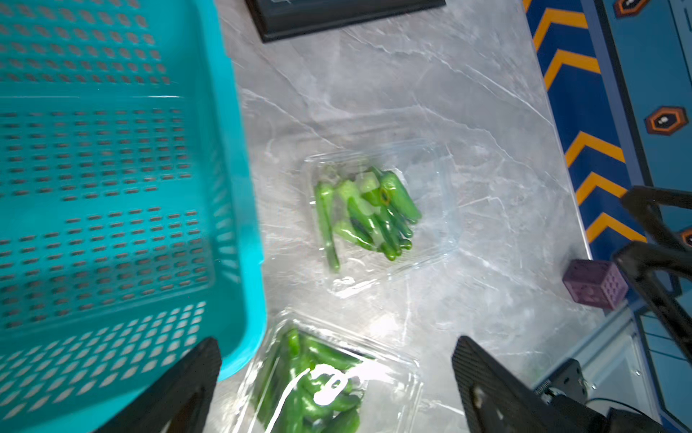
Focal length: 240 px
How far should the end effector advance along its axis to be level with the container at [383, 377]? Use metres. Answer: 0.12 metres
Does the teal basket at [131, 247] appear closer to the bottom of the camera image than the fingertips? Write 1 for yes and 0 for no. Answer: 0
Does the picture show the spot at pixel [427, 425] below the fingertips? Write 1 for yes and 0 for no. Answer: 1
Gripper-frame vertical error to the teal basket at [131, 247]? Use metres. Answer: down: 0.04 metres
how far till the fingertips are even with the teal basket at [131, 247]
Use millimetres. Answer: 127 millimetres
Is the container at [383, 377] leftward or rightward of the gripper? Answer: right
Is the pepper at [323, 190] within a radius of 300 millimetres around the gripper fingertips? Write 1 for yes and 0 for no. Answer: 1
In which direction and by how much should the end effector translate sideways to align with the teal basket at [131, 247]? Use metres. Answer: left: 0.20 metres
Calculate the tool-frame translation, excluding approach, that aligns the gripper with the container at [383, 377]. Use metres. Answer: right: 0.06 metres, down: 0.22 metres
